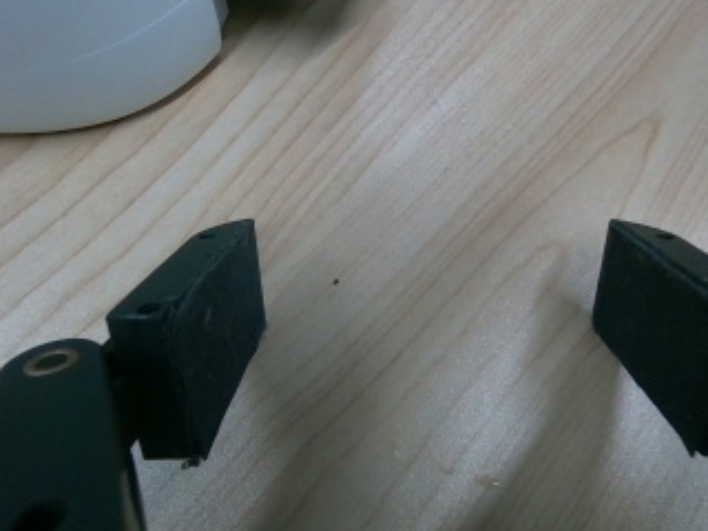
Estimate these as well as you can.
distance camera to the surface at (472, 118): 125 mm
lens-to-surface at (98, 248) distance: 116 mm
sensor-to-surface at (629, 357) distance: 80 mm
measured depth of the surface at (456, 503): 88 mm
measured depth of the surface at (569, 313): 101 mm
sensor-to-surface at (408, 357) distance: 100 mm
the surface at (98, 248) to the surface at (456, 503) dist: 96 mm
